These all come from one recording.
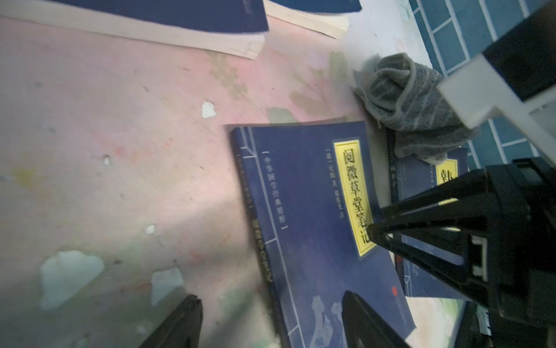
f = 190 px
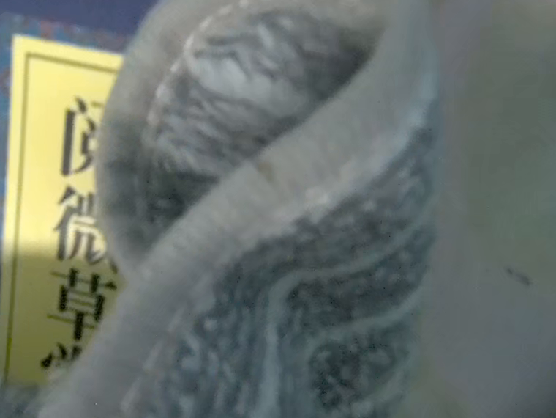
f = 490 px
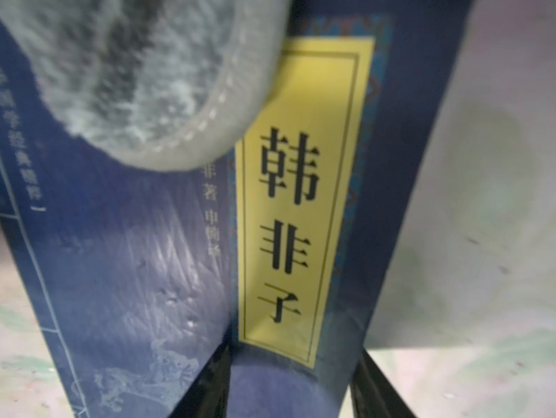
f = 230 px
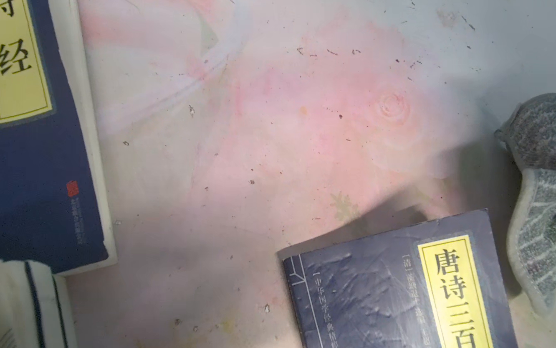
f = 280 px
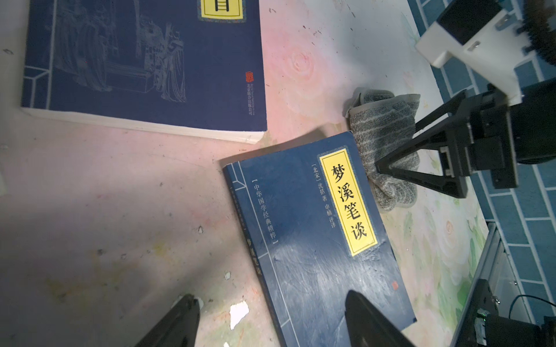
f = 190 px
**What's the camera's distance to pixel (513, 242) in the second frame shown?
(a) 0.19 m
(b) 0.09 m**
b

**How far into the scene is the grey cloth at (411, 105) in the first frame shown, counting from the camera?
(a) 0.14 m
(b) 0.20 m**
b

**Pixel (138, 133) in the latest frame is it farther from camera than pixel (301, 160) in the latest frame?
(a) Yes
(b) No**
b

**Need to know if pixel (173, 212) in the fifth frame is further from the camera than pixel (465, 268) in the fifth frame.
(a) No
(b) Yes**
a

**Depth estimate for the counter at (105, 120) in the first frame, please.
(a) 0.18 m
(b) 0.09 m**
b

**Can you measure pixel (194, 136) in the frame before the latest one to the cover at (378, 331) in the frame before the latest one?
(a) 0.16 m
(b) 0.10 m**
a

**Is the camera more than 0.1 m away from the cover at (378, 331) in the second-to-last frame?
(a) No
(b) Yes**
b

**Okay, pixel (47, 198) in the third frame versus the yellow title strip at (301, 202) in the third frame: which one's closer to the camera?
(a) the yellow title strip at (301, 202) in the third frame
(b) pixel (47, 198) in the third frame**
a

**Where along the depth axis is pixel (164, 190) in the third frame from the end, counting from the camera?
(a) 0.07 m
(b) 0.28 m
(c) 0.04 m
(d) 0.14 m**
a

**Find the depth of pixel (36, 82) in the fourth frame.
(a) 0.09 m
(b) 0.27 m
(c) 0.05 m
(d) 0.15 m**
d

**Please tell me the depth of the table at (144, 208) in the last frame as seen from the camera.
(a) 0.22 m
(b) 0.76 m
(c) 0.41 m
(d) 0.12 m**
d

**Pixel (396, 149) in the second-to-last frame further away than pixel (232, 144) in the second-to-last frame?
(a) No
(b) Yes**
b

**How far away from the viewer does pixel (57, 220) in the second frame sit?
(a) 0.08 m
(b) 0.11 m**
a

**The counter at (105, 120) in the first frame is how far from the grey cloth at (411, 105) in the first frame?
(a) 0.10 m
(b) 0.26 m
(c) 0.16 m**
b

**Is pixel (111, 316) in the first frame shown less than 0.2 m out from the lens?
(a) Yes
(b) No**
a

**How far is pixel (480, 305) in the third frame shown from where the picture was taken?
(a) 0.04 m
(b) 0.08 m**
b

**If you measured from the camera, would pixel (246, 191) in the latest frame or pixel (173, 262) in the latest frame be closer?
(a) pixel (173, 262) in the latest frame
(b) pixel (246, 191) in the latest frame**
a

